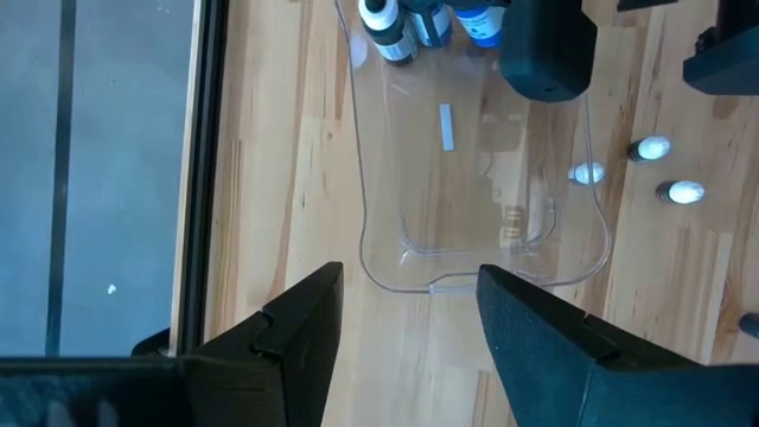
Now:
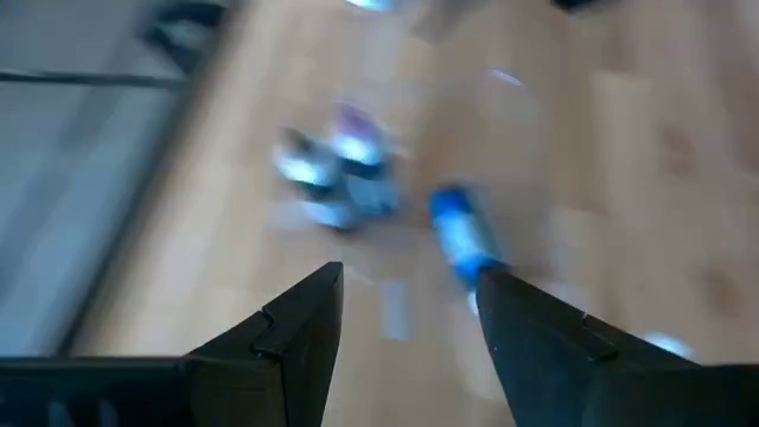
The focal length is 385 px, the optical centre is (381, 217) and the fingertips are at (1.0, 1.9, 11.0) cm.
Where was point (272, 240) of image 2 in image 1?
[345, 76]
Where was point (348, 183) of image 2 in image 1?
[412, 20]
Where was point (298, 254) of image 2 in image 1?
[369, 86]
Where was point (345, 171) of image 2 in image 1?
[413, 12]
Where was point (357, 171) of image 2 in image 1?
[421, 9]
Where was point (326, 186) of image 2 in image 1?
[397, 29]
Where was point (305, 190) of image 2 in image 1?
[380, 34]
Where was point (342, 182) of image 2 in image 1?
[407, 20]
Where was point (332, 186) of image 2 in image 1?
[401, 27]
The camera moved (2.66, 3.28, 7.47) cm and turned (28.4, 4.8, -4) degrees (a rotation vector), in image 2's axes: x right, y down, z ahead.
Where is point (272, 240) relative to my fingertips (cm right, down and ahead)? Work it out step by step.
In image 1: (345, 76)
Lens distortion: small
Corrected for the turn = (345, 76) rotated by (-28.4, -4.8, 4) degrees = (317, 269)
Disparity in x = 317 - 272 = 45 px
Pixels from centre = 317 - 381 = -64 px
Depth = (focal length × move right - pixels from centre × move ahead) / disparity = (385 × 2.66 - (-64) × 7.47) / 45 = (1024.1 - (-478.08)) / 45 = 1502.18 / 45 = 33.4 cm
Right of the camera = (x - centre x) × depth / focal length = (272 - 381) × 33.4 / 385 = -9.5 cm
Down from the camera = (y - centre y) × depth / focal length = (240 - 217) × 33.4 / 385 = 2.0 cm
Offset = (right, down, depth) - fingertips = (-9.5, 2.0, 33.4) - (1.0, 1.9, 11.0) = (-10.5, 0.1, 22.4) cm
Between the fingers? no
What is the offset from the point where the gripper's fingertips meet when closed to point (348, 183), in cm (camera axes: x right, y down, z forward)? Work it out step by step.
In image 1: (412, 20)
Lens distortion: small
Corrected for the turn = (412, 20) rotated by (-28.4, -4.8, 4) degrees = (383, 227)
Disparity in y = 227 - 183 = 44 px
Pixels from centre = 227 - 217 = 10 px
Depth = (focal length × move down - pixels from centre × move ahead) / disparity = (385 × 3.28 - 10 × 7.47) / 44 = (1262.8 - 74.7) / 44 = 1188.1 / 44 = 27.0 cm
Right of the camera = (x - centre x) × depth / focal length = (348 - 381) × 27.0 / 385 = -2.3 cm
Down from the camera = (y - centre y) × depth / focal length = (183 - 217) × 27.0 / 385 = -2.4 cm
Offset = (right, down, depth) - fingertips = (-2.3, -2.4, 27.0) - (1.0, 1.9, 11.0) = (-3.3, -4.3, 16.0) cm
Between the fingers? no
